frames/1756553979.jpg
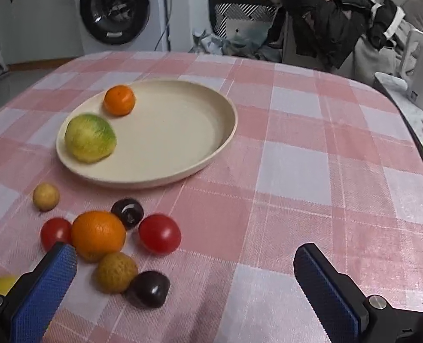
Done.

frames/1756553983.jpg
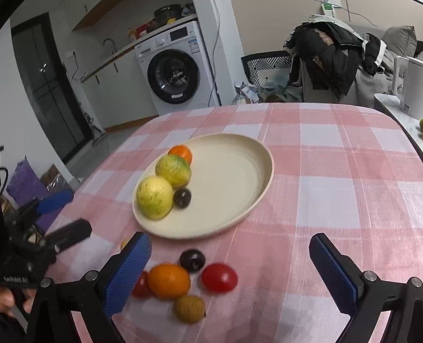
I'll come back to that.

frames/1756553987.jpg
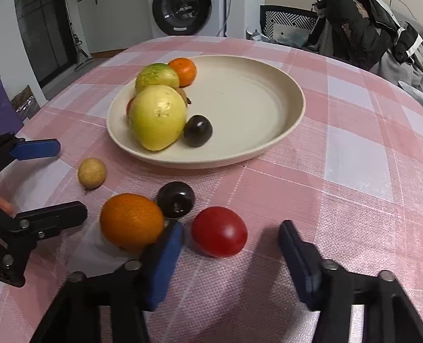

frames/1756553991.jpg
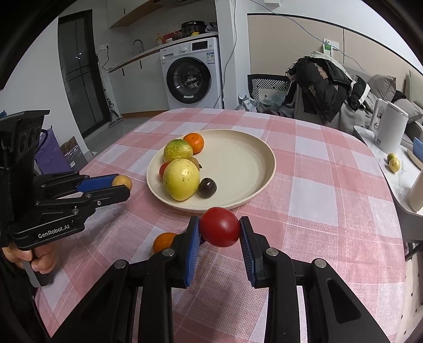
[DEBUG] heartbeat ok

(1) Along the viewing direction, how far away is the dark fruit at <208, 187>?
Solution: 8.4 inches
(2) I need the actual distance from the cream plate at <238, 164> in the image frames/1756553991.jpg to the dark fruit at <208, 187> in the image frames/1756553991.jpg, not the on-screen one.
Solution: 3.3 inches
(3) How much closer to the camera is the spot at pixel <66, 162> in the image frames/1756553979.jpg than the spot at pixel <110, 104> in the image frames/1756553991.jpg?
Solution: 75.4 inches
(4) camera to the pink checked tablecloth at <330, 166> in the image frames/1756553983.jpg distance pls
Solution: 9.1 inches
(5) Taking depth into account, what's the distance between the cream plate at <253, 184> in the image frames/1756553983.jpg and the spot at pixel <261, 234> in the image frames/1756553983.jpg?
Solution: 2.9 inches
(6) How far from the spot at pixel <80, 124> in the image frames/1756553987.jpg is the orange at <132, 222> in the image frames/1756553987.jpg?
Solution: 8.3 inches
